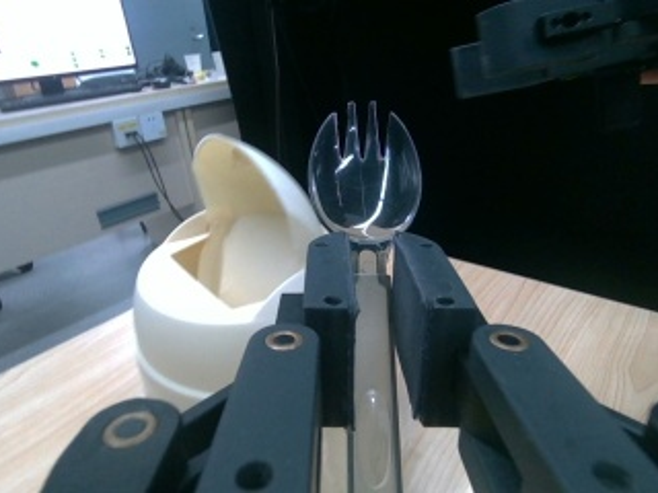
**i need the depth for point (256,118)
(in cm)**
132.3 centimetres

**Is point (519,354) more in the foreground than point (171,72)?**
yes

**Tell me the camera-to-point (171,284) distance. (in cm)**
20.9 centimetres

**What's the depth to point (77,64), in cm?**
151.7 centimetres

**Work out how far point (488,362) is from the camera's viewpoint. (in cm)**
6.6 centimetres

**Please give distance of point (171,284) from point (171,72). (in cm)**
168.4 centimetres

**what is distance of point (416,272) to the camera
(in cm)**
8.8 centimetres

